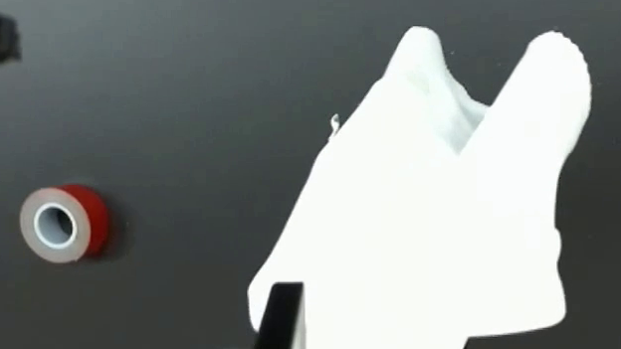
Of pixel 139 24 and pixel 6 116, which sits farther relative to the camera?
pixel 6 116

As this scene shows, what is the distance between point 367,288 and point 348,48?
0.870 feet

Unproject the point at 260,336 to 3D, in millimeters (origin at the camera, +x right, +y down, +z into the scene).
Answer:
(-9, 29, 130)

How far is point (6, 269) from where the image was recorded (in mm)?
550

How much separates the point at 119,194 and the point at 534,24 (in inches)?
11.63

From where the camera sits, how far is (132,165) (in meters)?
0.509

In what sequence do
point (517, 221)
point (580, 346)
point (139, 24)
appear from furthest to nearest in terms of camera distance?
point (139, 24), point (580, 346), point (517, 221)

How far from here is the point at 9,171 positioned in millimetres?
535

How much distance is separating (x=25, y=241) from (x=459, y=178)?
1.366 feet

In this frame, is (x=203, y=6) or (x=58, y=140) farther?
(x=58, y=140)

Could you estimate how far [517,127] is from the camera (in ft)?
0.690

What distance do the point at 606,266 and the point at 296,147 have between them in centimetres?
21.1

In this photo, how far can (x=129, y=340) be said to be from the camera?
1.754ft

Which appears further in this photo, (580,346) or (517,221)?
(580,346)

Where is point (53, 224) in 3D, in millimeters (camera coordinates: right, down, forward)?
(-175, 35, 514)

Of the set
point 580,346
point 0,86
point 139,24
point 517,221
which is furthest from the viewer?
point 0,86

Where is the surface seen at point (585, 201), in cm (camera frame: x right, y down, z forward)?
(16.9, 1.6, 43.6)

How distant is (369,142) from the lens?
0.217 meters

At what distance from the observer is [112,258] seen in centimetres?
52.6

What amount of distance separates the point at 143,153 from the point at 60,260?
3.64 inches

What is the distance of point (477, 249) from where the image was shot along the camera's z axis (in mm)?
208

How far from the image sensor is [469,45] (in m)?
0.438

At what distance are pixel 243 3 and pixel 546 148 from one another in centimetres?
29.9
